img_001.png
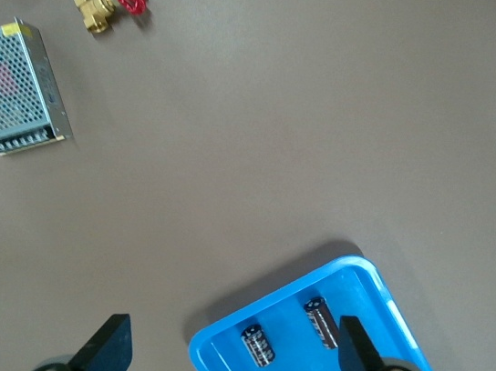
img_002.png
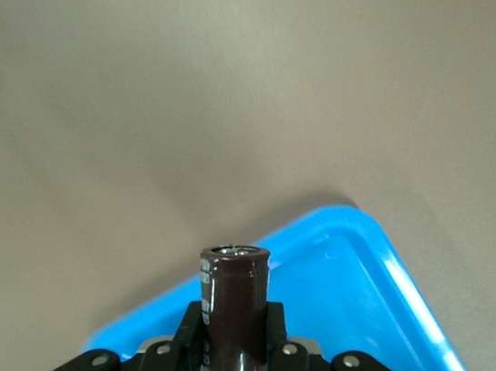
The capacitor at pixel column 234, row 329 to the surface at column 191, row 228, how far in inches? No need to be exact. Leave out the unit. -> 6
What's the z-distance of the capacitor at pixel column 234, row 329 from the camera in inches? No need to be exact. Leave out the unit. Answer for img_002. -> 5
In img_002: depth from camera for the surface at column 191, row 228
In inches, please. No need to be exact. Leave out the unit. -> 12
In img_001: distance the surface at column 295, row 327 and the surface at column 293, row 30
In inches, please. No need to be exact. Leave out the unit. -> 15
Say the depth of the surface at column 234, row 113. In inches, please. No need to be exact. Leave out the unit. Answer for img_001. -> 17
